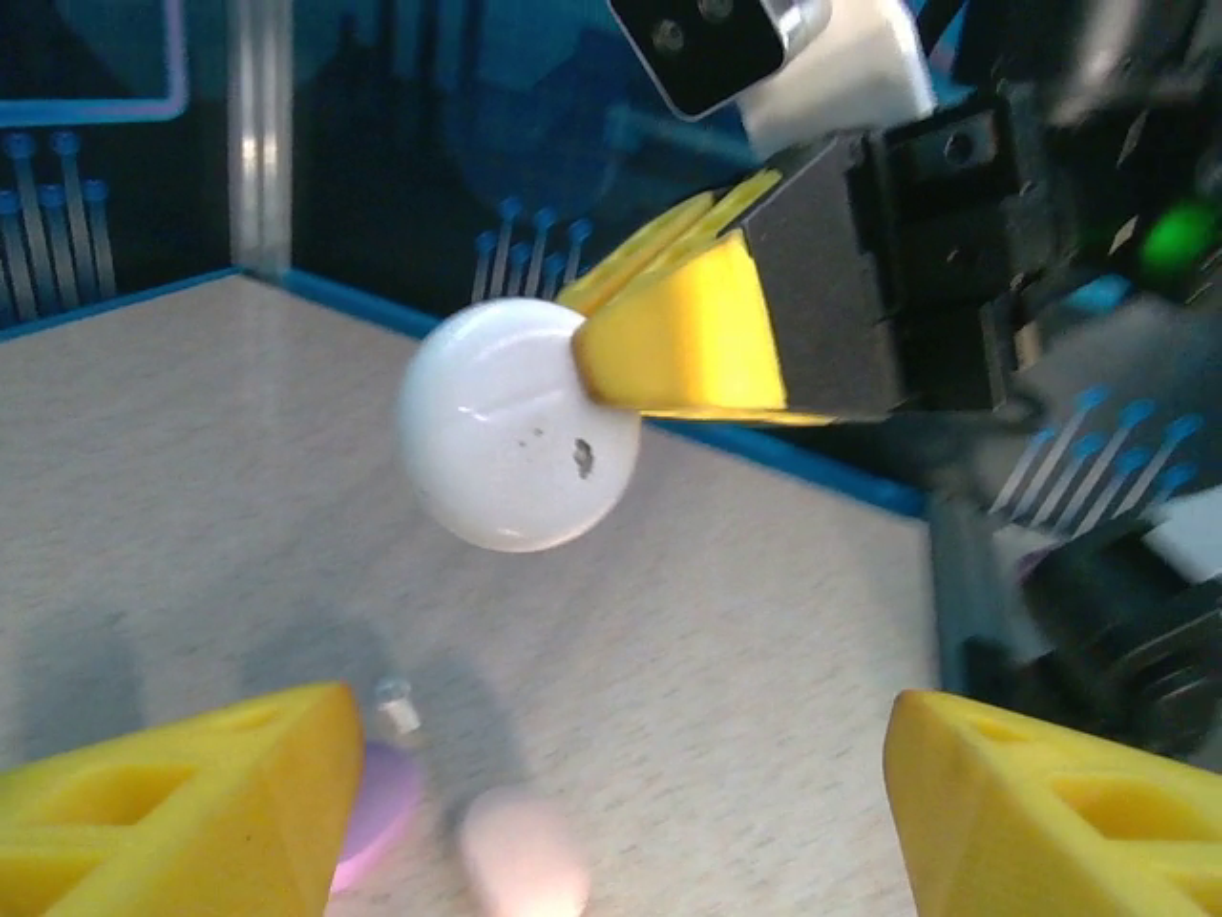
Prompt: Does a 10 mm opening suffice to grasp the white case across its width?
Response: No

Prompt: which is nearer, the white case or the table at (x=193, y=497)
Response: The white case

